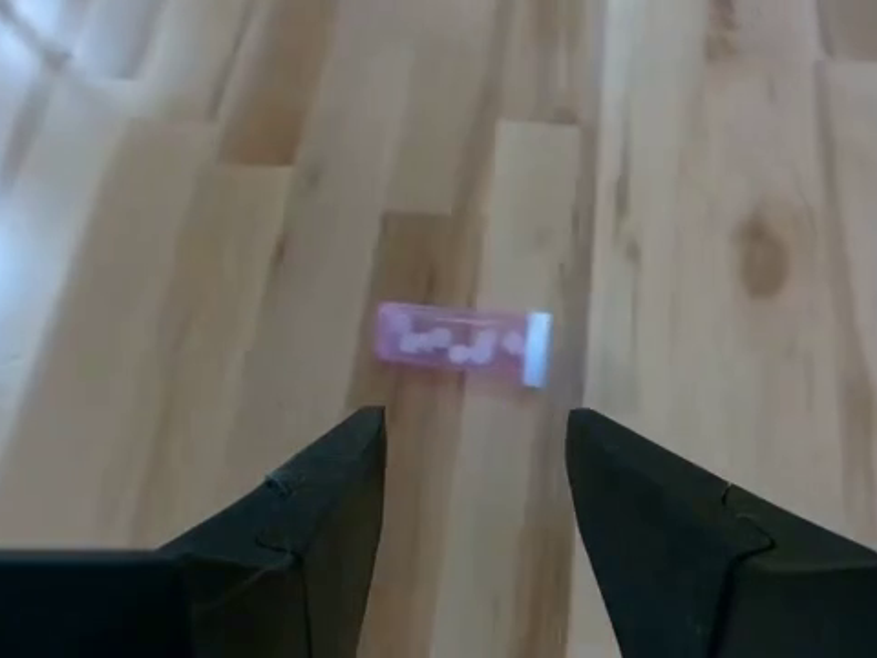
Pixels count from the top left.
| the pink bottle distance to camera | 225 millimeters. |
